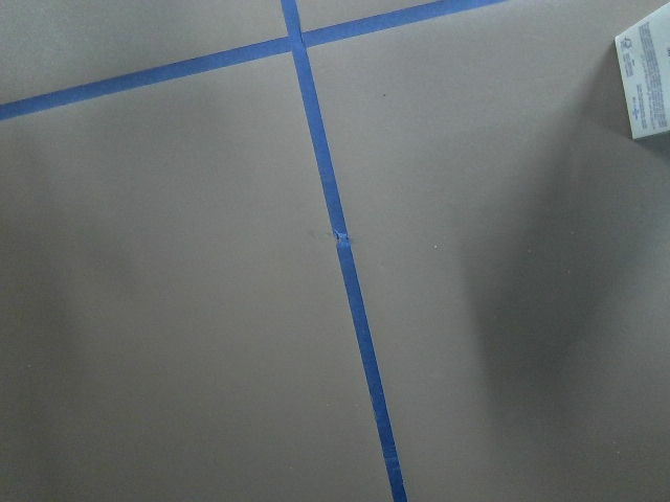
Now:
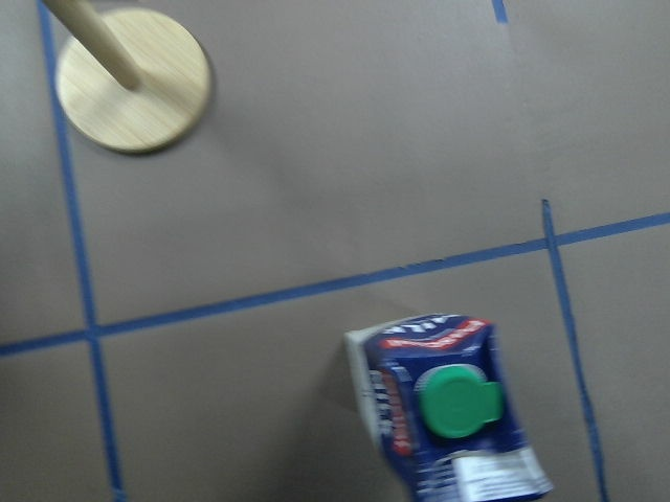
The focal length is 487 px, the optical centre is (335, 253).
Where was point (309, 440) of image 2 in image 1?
[568, 171]
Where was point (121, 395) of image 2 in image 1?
[338, 119]
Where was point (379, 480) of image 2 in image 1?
[652, 219]
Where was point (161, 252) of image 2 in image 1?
out of view
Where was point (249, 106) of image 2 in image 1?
out of view
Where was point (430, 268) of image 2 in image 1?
out of view
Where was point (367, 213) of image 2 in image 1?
out of view
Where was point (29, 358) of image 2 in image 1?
[223, 74]
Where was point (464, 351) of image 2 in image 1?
out of view
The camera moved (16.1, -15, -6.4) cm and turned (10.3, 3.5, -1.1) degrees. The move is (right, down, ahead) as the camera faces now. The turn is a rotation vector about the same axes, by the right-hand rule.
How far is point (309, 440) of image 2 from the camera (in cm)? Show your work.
Match in image 1: (568, 171)
Lens distortion: small
Corrected for the turn = (568, 171) rotated by (-10.3, -3.5, 1.1) degrees = (530, 264)
Disparity in x = 530 - 309 = 221 px
Pixels from centre = 530 - 335 = 195 px
Depth = (focal length · move right - pixels from centre · move ahead) / disparity = (487 · 16.1 - 195 · (-6.4)) / 221 = (7840.7 - (-1248)) / 221 = 9088.7 / 221 = 41.1 cm
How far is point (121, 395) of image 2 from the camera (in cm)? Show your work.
Match in image 1: (338, 119)
Lens distortion: small
Corrected for the turn = (338, 119) rotated by (-10.3, -3.5, 1.1) degrees = (310, 209)
Disparity in x = 310 - 121 = 189 px
Pixels from centre = 310 - 335 = -25 px
Depth = (focal length · move right - pixels from centre · move ahead) / disparity = (487 · 16.1 - (-25) · (-6.4)) / 189 = (7840.7 - 160) / 189 = 7680.7 / 189 = 40.6 cm
